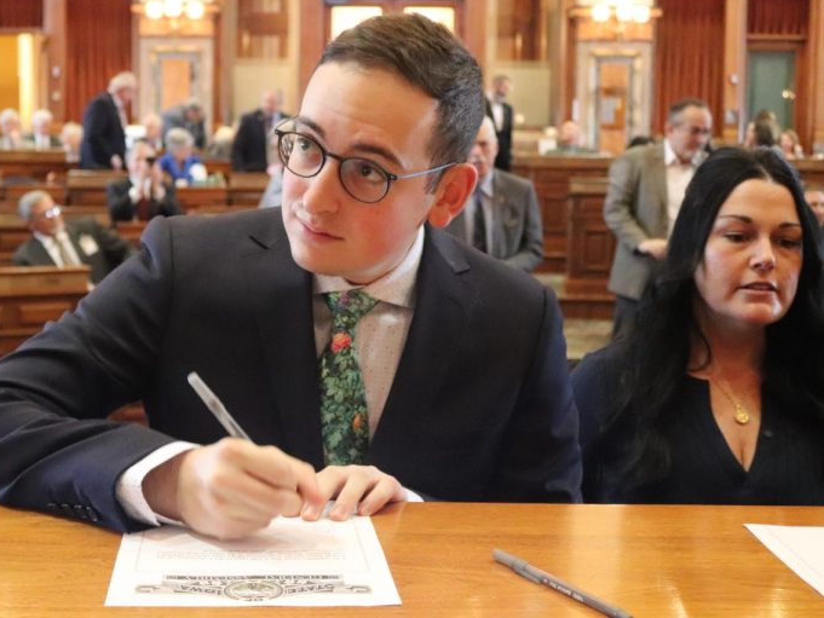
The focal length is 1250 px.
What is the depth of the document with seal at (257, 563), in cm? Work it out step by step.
Opposite edges: (112, 568), (387, 561)
True span ≈ 27.7 cm
Span in the image = √((387 − 112)² + (568 − 561)²) = 275 px
Depth = focal length × true span / span in the image = 1250 × 27.7 / 275 = 125.9 cm
